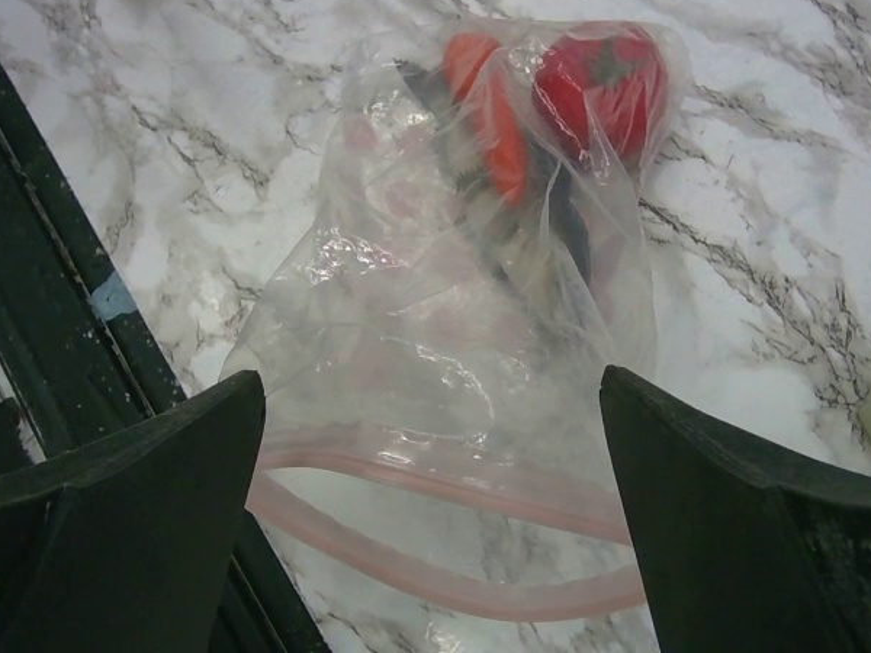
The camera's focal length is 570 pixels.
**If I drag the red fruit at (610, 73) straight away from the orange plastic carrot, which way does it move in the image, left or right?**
Right.

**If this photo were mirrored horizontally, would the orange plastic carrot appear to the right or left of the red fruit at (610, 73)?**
Right.

